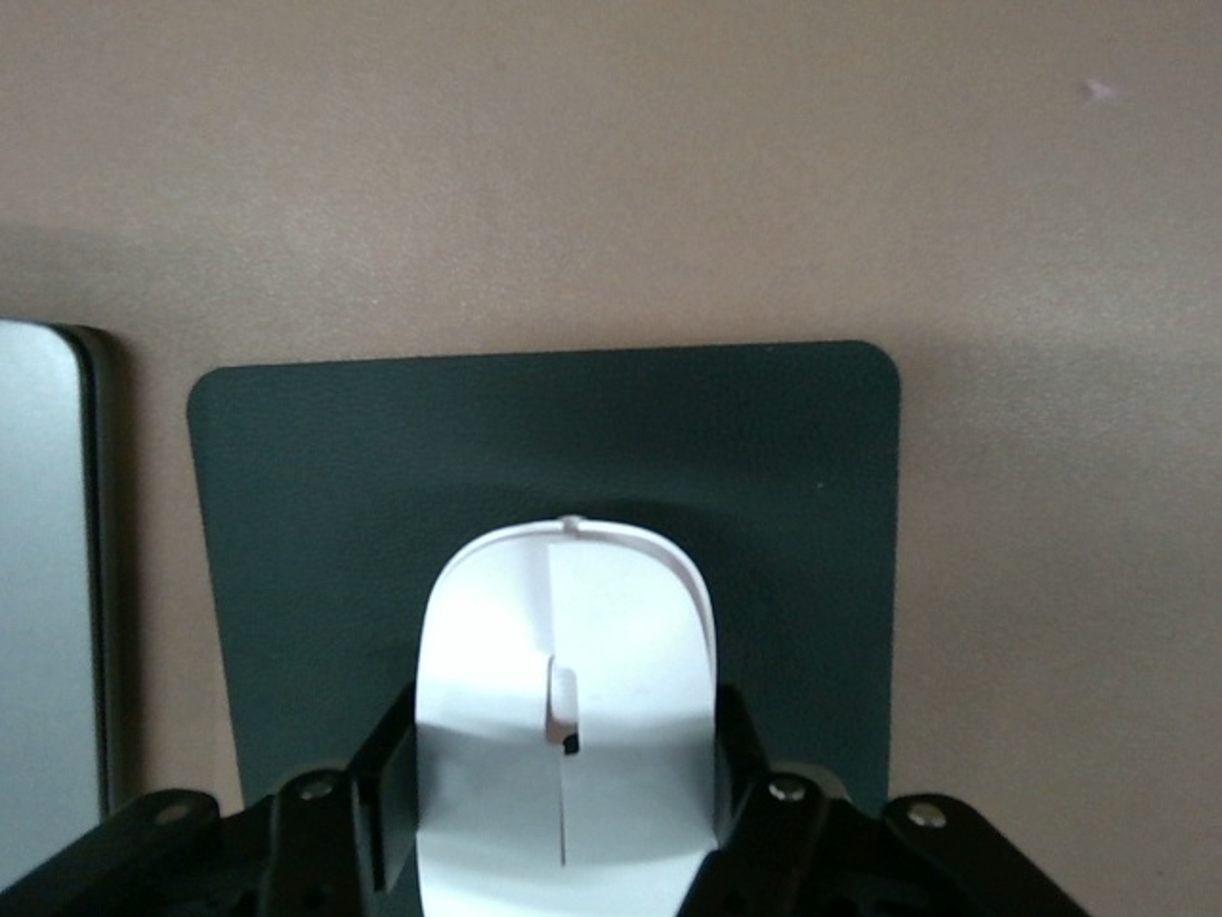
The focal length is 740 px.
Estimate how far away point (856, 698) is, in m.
0.177
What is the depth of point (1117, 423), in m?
0.168
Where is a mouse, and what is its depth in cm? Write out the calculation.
Pixel: (566, 669)
Edge pixels: (417, 716), (713, 716)
Size in pixels = 713 - 417 = 296 px
Real size ≈ 5.3 cm
Distance from the camera = focal length * real size / size in pixels = 740 * 5.3 / 296 = 13.2 cm
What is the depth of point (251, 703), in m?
0.177
